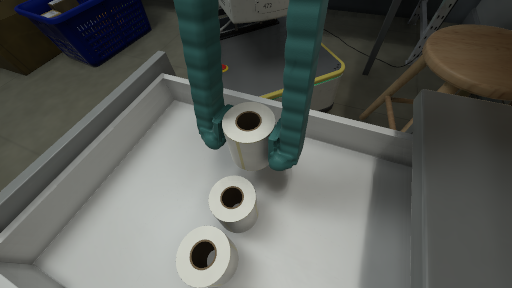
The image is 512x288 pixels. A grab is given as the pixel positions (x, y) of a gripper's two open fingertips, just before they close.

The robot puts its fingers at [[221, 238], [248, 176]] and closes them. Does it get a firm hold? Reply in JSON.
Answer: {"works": false, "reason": "blocked"}

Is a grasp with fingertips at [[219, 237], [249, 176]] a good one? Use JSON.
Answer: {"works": false, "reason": "blocked"}

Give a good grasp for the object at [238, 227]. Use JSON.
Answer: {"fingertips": [[207, 221], [262, 191]]}

